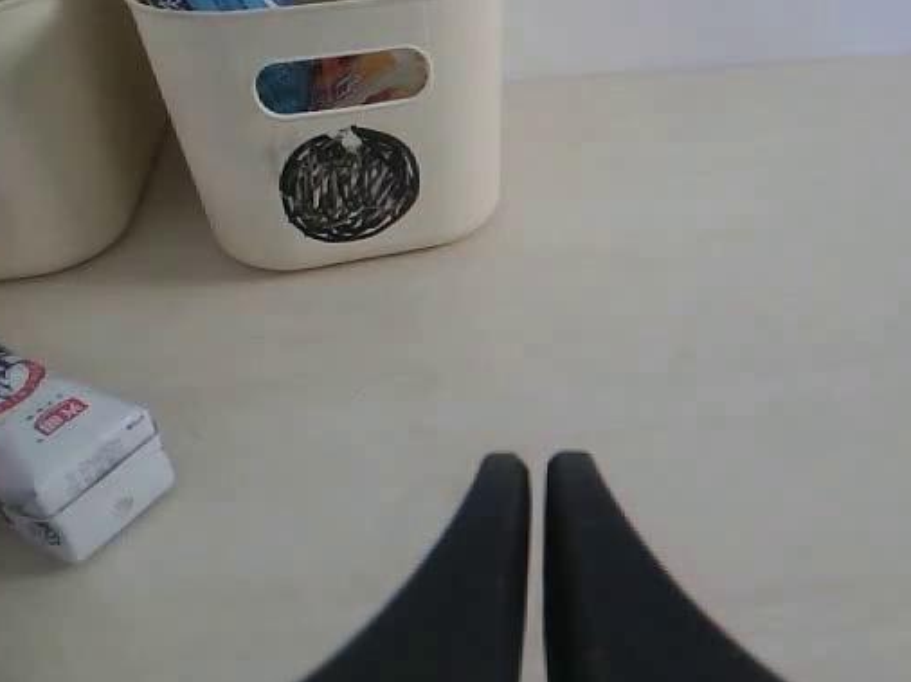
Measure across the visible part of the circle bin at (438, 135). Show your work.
Physical size ≈ 15.7 cm
Edge pixels: (165, 97), (501, 41)
Size in pixels = √((501 − 165)² + (97 − 41)²) = 341 px
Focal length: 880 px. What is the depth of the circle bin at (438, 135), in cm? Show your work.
Depth = focal length × physical size / size in pixels = 880 × 15.7 / 341 = 40.5 cm
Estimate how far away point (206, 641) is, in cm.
29.9
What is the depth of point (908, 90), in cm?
63.6
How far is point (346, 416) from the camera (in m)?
0.38
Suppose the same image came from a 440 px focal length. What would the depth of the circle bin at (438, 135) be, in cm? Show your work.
Depth = focal length × physical size / size in pixels = 440 × 15.7 / 341 = 20.3 cm
